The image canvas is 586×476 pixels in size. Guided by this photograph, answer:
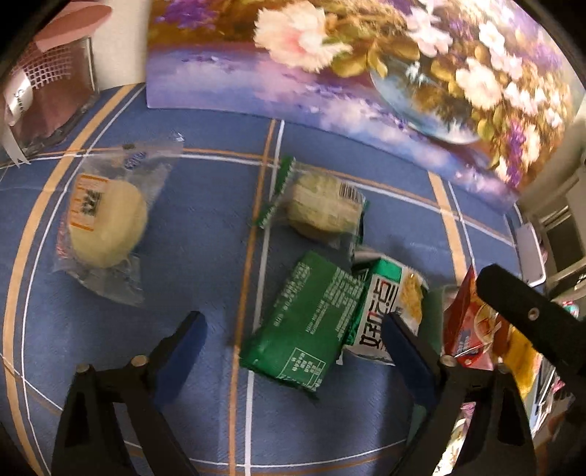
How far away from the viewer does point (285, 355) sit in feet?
0.338

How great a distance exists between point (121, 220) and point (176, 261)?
0.046 m

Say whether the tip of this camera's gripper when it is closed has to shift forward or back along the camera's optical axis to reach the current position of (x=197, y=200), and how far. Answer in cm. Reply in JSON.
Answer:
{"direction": "forward", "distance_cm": 2.0}

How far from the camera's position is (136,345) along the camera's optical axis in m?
0.104

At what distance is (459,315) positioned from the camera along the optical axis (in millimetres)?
114

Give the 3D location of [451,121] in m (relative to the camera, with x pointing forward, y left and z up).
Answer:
(0.178, -0.184, 0.150)

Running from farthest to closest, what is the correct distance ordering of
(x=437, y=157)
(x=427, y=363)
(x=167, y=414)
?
(x=437, y=157) > (x=167, y=414) > (x=427, y=363)

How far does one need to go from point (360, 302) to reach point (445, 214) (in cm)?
18.5

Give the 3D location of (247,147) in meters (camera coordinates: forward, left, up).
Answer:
(0.181, 0.039, 0.092)

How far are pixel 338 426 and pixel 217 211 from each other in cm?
16.9

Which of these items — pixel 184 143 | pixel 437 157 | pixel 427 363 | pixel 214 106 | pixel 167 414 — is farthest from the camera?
pixel 437 157

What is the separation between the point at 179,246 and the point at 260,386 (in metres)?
0.101

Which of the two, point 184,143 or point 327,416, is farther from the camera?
point 184,143

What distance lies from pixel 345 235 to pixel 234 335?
9.6 centimetres

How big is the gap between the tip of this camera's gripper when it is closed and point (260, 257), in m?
0.040

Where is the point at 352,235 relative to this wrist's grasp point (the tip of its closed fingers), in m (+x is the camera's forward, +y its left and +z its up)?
(0.019, -0.041, 0.045)

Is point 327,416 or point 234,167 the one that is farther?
point 234,167

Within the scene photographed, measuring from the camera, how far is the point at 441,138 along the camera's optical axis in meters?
0.201

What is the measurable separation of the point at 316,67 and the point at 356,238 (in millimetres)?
163

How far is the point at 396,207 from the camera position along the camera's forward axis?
0.195 m

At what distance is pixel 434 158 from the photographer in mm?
226

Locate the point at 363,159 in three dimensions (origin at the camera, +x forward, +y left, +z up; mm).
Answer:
(211, -74, 95)

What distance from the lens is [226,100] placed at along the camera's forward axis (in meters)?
0.184

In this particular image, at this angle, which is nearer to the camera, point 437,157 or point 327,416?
point 327,416

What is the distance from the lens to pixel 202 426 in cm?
9.5

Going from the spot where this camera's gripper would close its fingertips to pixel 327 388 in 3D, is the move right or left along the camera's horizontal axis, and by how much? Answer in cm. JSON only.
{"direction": "right", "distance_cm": 2.3}

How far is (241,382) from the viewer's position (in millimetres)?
113
